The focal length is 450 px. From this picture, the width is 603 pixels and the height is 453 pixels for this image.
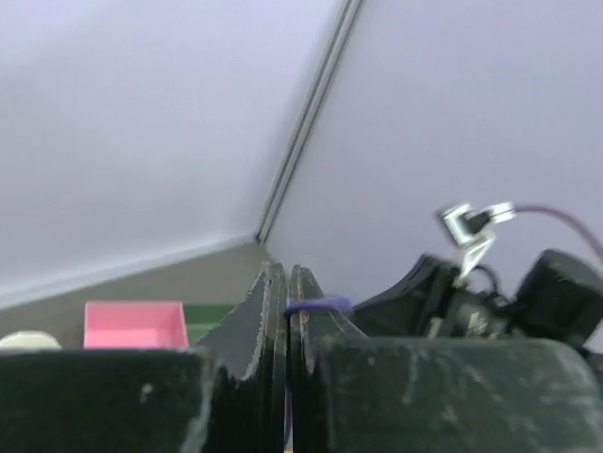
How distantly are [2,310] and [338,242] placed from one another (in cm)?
63.0

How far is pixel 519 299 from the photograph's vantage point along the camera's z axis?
40.8 centimetres

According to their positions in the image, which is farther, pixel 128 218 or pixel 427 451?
pixel 128 218

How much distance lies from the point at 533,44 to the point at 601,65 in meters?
0.096

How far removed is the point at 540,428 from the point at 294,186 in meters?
1.007

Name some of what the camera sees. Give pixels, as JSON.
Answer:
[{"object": "purple cable", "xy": [318, 305]}]

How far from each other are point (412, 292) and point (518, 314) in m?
0.097

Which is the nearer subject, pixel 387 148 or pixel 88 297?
pixel 88 297

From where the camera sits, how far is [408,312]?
416 millimetres

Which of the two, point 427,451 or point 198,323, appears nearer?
point 427,451

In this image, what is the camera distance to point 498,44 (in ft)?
2.221

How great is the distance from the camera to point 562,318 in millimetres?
380

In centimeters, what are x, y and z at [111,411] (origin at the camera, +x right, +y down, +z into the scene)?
(-1.3, 1.3, 3.1)

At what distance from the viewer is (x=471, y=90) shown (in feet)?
2.353

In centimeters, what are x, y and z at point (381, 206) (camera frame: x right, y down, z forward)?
(15.8, -3.9, 87.8)

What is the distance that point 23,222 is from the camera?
67.7cm

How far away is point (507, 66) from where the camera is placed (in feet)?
2.209

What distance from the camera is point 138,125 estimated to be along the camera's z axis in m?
0.707
